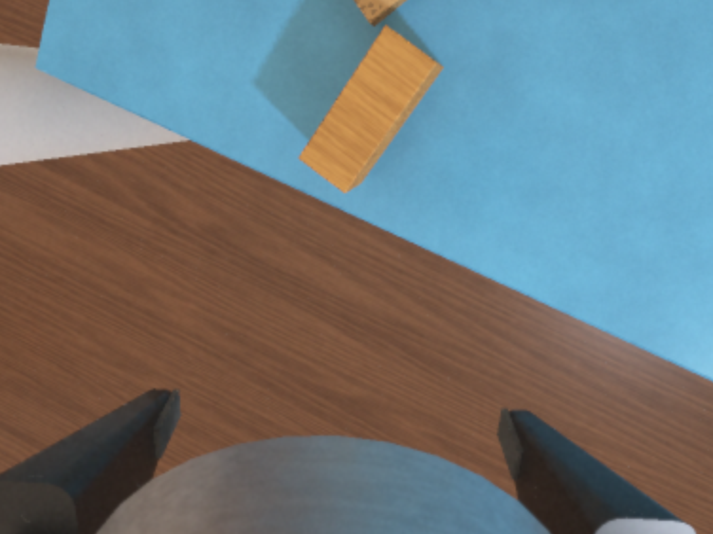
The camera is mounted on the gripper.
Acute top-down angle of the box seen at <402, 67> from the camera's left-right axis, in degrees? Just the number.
55
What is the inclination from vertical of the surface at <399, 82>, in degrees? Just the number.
90
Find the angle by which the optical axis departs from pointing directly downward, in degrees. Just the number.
20
